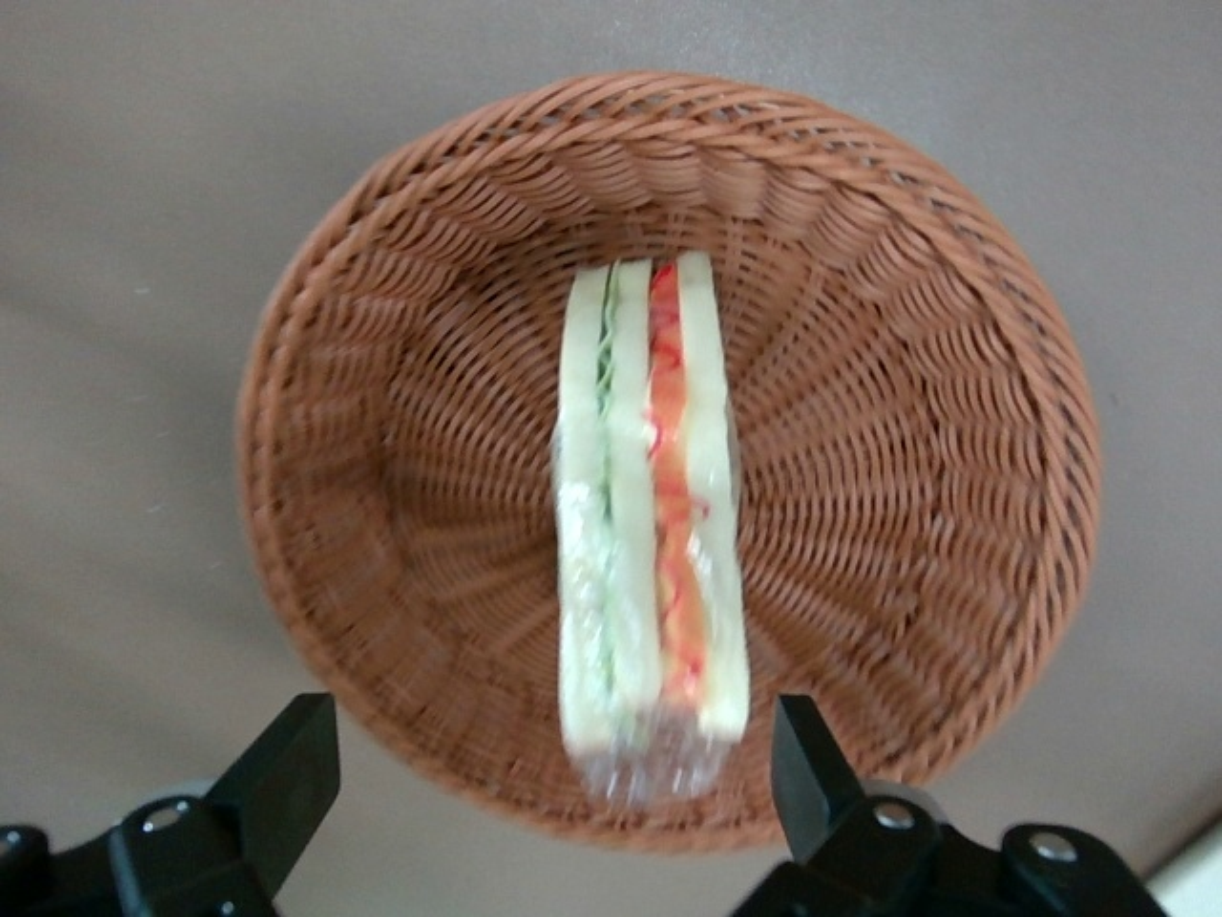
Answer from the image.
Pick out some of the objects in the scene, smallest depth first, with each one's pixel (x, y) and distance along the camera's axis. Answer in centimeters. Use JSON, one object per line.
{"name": "wrapped sandwich", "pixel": [653, 665], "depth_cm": 19.7}
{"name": "brown wicker basket", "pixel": [917, 423], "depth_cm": 27.4}

